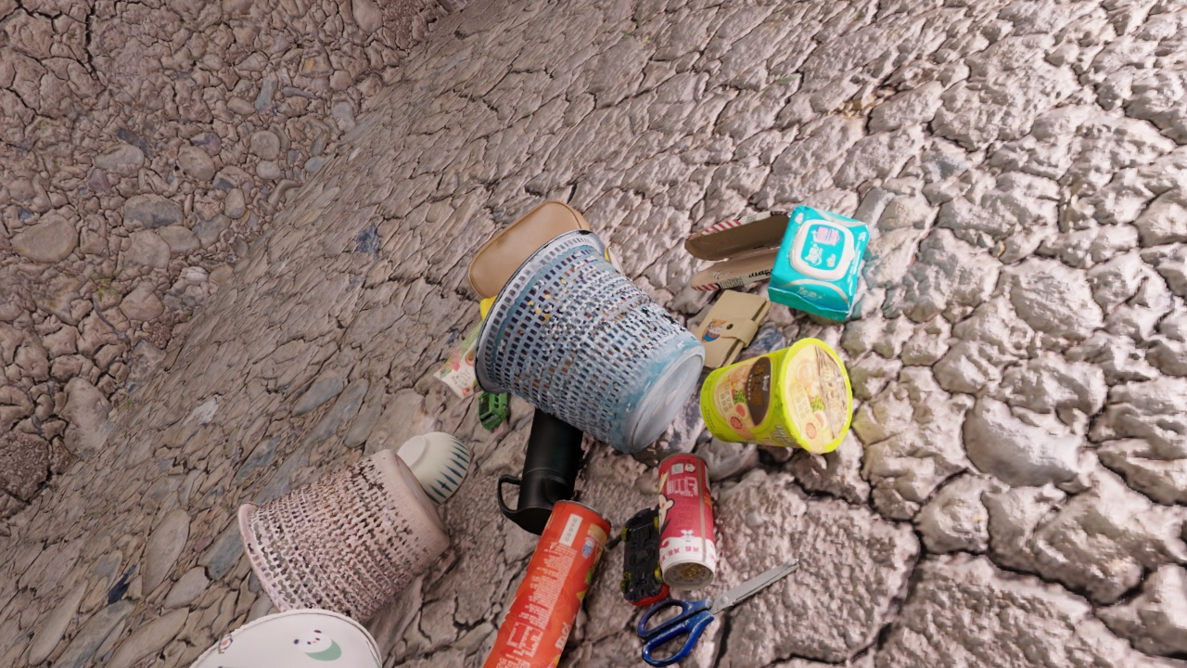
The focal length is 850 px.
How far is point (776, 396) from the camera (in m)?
0.805
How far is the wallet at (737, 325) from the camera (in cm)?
103.4
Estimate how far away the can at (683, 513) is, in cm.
85.1
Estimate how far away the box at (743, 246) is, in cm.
107.3
